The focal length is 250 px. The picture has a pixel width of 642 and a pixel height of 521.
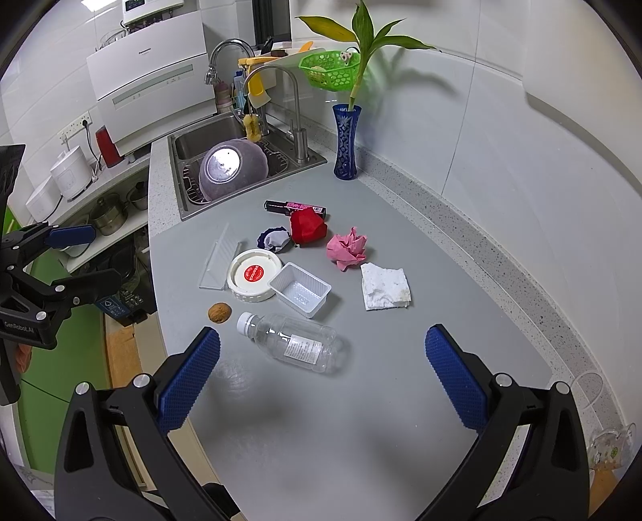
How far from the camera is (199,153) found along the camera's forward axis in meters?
1.011

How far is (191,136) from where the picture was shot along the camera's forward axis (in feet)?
3.096

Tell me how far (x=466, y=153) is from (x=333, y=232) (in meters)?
0.286

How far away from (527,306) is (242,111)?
51.11 inches

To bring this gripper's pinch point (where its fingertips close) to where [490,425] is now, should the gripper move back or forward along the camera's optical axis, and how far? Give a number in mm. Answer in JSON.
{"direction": "back", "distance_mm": 83}

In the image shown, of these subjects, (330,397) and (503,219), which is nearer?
(330,397)

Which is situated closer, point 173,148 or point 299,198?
point 299,198

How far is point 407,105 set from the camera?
383 mm

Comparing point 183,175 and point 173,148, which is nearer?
point 183,175

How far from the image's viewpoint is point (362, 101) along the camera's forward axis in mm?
474

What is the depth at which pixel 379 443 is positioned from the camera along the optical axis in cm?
23.9

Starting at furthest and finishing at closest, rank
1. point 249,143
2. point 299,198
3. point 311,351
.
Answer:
1. point 249,143
2. point 299,198
3. point 311,351

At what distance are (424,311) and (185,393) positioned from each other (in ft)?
1.156

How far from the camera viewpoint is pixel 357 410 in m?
0.269

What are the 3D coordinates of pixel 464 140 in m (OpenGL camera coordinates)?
(0.238, 0.197, -0.323)

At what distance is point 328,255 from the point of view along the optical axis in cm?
40.4

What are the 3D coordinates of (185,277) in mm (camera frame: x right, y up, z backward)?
(-247, -32, -403)

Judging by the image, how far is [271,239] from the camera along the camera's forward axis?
1.357 ft

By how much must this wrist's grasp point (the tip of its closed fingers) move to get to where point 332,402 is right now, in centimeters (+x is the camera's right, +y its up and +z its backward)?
(1.4, -14.6, -14.8)

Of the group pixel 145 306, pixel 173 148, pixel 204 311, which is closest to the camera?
pixel 204 311

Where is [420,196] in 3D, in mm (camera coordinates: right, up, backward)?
(204, 131, -464)

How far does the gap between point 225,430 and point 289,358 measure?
0.140m

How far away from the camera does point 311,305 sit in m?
0.368

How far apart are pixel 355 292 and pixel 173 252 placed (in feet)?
1.204

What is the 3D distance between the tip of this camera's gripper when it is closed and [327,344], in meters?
0.215

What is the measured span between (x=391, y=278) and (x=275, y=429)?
274mm

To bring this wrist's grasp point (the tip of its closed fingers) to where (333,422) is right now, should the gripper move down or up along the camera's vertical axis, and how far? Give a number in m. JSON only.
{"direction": "down", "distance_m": 0.168}
